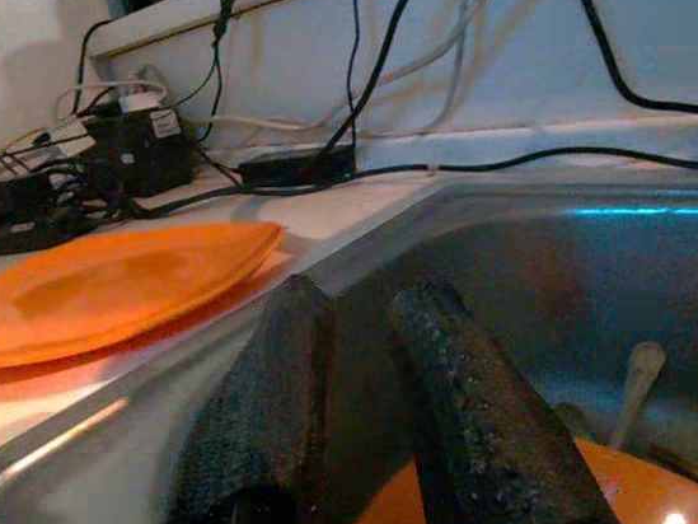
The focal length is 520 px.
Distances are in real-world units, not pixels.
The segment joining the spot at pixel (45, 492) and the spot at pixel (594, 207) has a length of 36.1cm.
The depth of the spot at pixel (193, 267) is 33.9cm.
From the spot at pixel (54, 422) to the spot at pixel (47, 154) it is 61.3cm.
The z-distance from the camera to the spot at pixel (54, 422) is 21.2cm.
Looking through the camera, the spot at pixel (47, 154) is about 70.0cm away.
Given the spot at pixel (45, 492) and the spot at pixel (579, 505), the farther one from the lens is the spot at pixel (45, 492).
